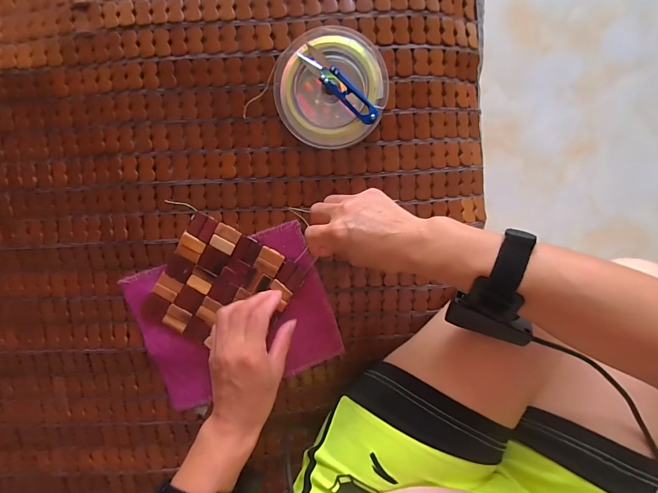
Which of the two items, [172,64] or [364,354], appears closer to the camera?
[172,64]

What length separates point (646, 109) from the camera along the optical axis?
0.693 meters

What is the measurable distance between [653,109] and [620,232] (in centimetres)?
26.1

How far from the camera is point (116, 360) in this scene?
410 mm

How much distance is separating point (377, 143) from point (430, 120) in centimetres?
6.4

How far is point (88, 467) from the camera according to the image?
420 millimetres

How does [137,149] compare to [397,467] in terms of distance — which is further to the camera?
[137,149]

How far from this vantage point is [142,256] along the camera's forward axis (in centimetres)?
39.1

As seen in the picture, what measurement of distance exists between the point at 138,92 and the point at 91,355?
31.9 centimetres

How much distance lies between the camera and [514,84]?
69.9cm

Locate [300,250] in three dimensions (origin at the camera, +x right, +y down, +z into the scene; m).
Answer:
(-0.032, 0.005, 0.382)

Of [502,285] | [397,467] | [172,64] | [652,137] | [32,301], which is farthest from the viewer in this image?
[652,137]

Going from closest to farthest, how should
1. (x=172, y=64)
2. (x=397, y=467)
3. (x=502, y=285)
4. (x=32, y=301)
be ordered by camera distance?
(x=502, y=285) → (x=397, y=467) → (x=172, y=64) → (x=32, y=301)

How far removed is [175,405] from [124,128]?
33.4cm

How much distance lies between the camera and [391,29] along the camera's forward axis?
0.349m

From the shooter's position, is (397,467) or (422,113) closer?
(397,467)

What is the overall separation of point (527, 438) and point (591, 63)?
2.378ft

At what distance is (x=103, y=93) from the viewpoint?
36.9 centimetres

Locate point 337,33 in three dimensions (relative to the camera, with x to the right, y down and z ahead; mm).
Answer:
(9, -217, 337)

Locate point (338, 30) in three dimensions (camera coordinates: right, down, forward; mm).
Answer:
(9, -219, 338)

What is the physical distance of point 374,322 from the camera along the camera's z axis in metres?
0.406

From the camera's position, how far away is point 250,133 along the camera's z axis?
0.369m

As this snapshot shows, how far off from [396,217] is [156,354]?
32.8 cm
